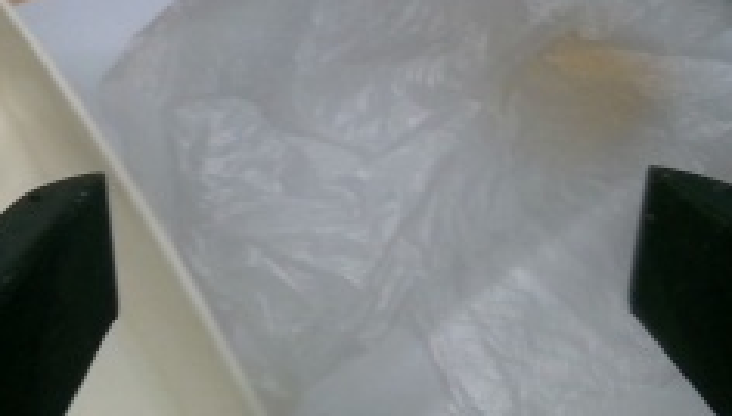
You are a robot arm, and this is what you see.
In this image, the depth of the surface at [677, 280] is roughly 3.7 inches.
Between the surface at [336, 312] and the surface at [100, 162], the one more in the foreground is the surface at [100, 162].
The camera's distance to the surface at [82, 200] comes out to 3.4 inches.
